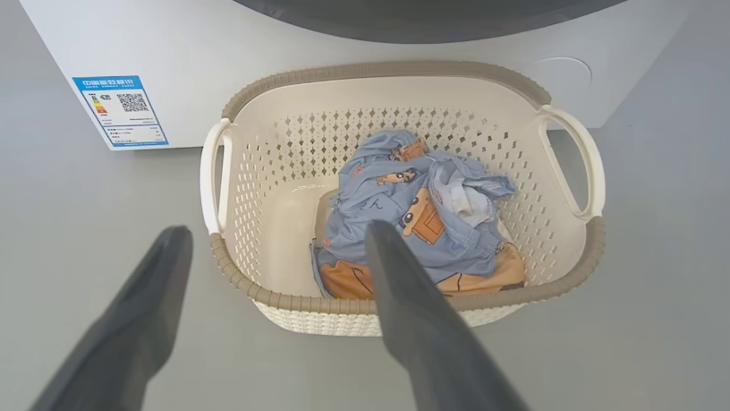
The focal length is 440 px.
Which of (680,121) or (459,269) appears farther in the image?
(680,121)

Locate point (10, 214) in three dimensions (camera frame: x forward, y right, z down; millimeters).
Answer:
(433, -392, 14)

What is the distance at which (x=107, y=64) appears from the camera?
1.178 ft

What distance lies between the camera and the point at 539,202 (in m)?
0.402

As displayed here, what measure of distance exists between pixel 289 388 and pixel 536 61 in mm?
370

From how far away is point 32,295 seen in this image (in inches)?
15.56

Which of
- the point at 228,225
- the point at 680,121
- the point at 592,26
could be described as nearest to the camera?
the point at 228,225

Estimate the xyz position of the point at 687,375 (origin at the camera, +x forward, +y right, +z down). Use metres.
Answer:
(0.430, 0.269, 0.142)

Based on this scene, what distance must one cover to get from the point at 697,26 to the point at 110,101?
2.661 feet

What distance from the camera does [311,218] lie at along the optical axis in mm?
470

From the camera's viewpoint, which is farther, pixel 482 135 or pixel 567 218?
pixel 482 135

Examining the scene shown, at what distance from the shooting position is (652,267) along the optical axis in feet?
1.575

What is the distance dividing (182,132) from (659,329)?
0.494 metres

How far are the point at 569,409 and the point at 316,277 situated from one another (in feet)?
0.760

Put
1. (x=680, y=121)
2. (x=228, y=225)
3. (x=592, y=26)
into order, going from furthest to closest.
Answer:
(x=680, y=121) → (x=592, y=26) → (x=228, y=225)

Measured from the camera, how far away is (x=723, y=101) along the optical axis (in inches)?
24.13

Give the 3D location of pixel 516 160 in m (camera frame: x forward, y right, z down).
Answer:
(0.430, 0.135, -0.042)

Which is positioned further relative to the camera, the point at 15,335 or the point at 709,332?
the point at 709,332

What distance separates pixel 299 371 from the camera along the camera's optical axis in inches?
15.54

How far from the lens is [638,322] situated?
450 mm

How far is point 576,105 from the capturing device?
0.500m

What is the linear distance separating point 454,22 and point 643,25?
0.646 feet

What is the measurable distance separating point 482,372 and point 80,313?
1.444ft
